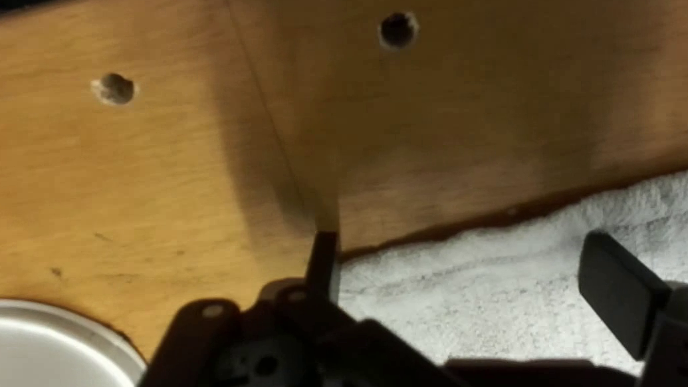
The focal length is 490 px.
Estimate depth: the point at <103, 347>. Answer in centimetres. The depth is 20.5 centimetres.
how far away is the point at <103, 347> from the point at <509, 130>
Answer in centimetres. 17.9 centimetres or so.
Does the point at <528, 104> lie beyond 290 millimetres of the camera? no
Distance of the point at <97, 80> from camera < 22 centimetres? yes
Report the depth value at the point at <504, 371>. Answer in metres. Roughly 0.093 metres.
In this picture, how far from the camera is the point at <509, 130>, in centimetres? 14.5 centimetres from the camera.
